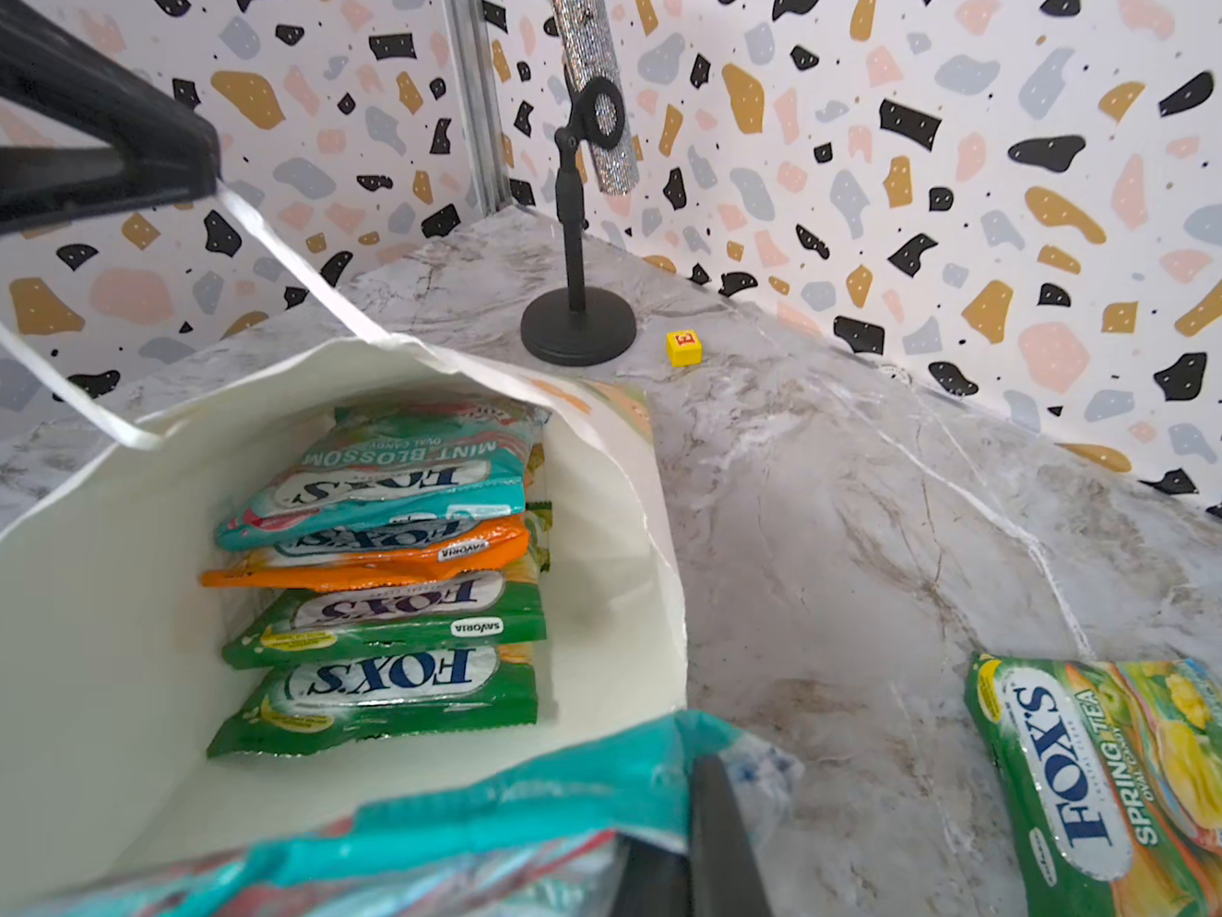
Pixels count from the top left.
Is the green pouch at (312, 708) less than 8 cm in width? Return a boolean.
true
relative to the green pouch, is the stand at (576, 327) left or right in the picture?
right
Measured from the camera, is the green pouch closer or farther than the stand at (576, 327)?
closer
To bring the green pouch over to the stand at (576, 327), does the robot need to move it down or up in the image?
up
